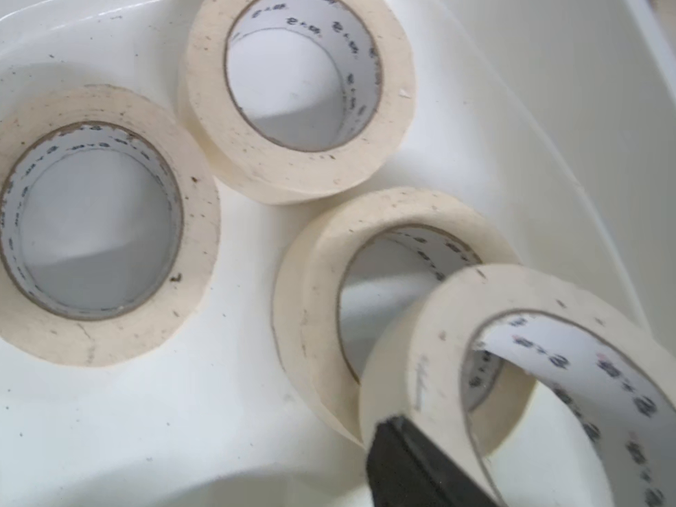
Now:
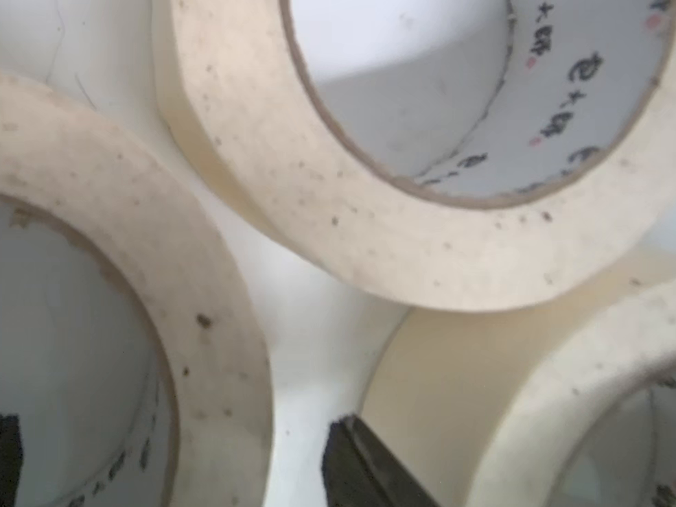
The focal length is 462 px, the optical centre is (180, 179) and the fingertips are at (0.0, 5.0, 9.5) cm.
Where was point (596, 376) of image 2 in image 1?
[360, 225]
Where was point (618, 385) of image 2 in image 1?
[371, 230]
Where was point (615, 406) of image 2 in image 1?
[372, 240]
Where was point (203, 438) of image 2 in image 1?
[193, 224]
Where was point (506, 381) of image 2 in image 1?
[323, 227]
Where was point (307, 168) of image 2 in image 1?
[234, 130]
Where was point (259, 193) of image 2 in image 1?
[215, 138]
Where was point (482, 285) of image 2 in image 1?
[306, 181]
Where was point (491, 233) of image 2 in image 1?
[308, 161]
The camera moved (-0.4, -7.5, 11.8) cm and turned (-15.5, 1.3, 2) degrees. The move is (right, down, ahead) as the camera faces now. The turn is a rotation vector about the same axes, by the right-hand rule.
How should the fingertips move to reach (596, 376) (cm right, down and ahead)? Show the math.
In image 1: (360, 225)
Lens distortion: small
Without the rotation = (360, 225) rotated by (15.5, -1.3, -2) degrees = (349, 93)
Parallax in y = 93 - 376 = -283 px
Pixels from centre = 93 - 179 = -86 px
Depth = (focal length * move down - pixels from centre * move ahead) / parallax = (462 * (-7.5) - (-86) * 11.8) / (-283) = (-3465 - (-1014.8)) / (-283) = -2450.2 / (-283) = 8.7 cm
Right of the camera ~ 7.8 cm
Down from the camera ~ 3.5 cm
From the fingertips = (right, down, depth) - fingertips = (7.8, 3.5, 8.7) - (0.0, 5.0, 9.5) = (7.8, -1.5, -0.8) cm
If I closed now, would that point be between the fingertips? no
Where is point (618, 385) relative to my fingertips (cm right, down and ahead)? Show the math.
In image 1: (371, 230)
Lens distortion: small
Without the rotation = (371, 230) rotated by (15.5, -1.3, -2) degrees = (360, 98)
Parallax in y = 98 - 385 = -287 px
Pixels from centre = 98 - 179 = -81 px
Depth = (focal length * move down - pixels from centre * move ahead) / parallax = (462 * (-7.5) - (-81) * 11.8) / (-287) = (-3465 - (-955.8)) / (-287) = -2509.2 / (-287) = 8.7 cm
Right of the camera ~ 8.3 cm
Down from the camera ~ 3.7 cm
From the fingertips = (right, down, depth) - fingertips = (8.3, 3.7, 8.7) - (0.0, 5.0, 9.5) = (8.3, -1.3, -0.8) cm
If I closed now, would that point be between the fingertips? no
